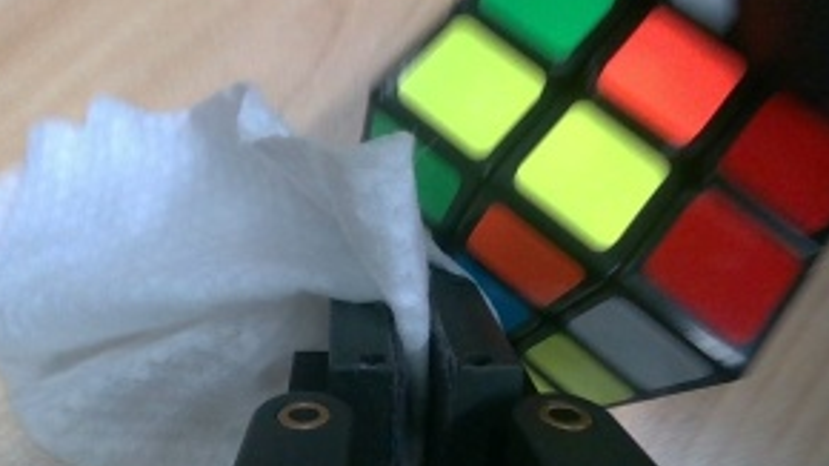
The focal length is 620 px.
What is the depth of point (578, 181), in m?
0.07
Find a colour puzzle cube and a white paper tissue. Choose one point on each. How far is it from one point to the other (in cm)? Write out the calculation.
Colour puzzle cube: pixel (641, 181), depth ≈ 7.5 cm
White paper tissue: pixel (135, 267), depth ≈ 10.7 cm
Offset across the image ≈ 7.2 cm
Depth offset = 10.7 - 7.5 = 3.2 cm
Straight-line distance = √(offset across the image² + depth offset²) = √(7.2² + 3.2²) = 7.9 cm
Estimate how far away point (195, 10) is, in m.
0.14
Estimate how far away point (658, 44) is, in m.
0.08
